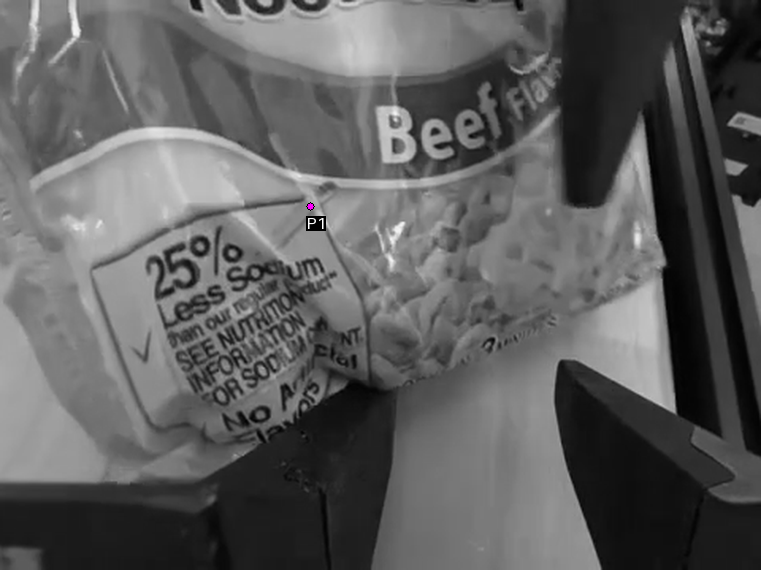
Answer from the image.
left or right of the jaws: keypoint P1 Looks like left.
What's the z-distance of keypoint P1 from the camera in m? 0.083 metres from the camera.
